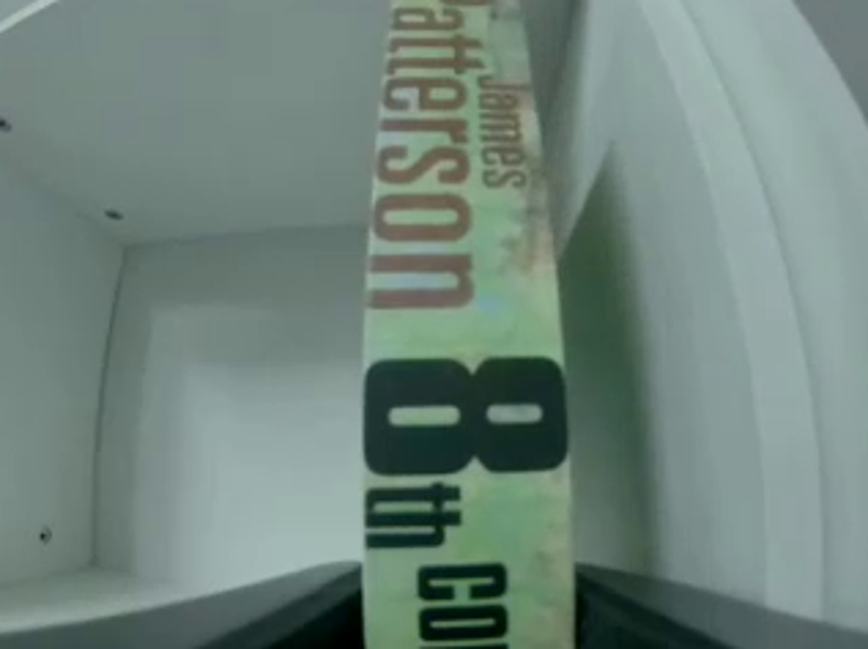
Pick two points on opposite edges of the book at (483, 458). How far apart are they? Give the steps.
Actual size ~ 4.1 cm
Opposite edges: (365, 458), (568, 458)
Size in pixels = 568 - 365 = 203 px
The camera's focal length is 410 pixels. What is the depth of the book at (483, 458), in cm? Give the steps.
Distance from the camera = focal length * actual size / size in pixels = 410 * 4.1 / 203 = 8.3 cm
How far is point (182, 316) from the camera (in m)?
0.329
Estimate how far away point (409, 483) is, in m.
0.080
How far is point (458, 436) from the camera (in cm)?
8.3
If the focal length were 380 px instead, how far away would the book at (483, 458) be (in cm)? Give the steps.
Distance from the camera = focal length * actual size / size in pixels = 380 * 4.1 / 203 = 7.7 cm
